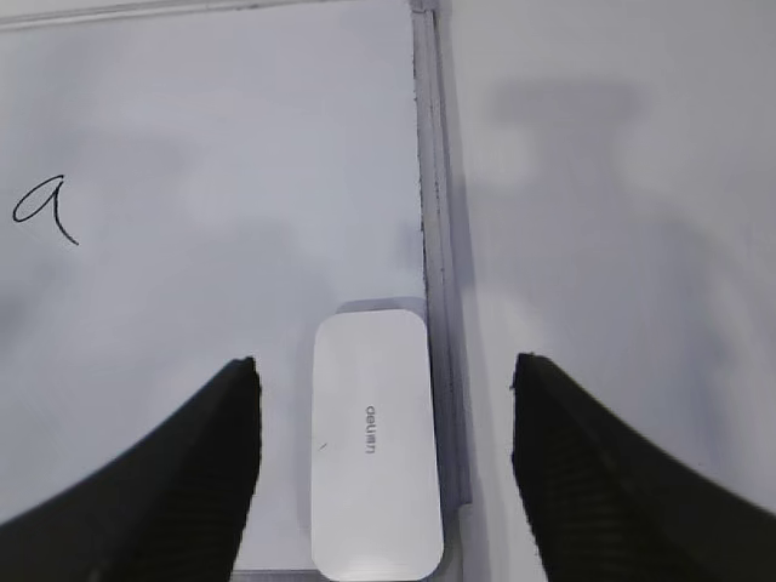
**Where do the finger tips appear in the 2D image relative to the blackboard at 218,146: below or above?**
In the 2D image, the finger tips are below the blackboard at 218,146.

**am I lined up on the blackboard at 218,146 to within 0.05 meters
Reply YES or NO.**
NO

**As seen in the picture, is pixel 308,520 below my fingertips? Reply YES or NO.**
YES.

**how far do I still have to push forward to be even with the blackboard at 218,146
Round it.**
0.33 meters more.

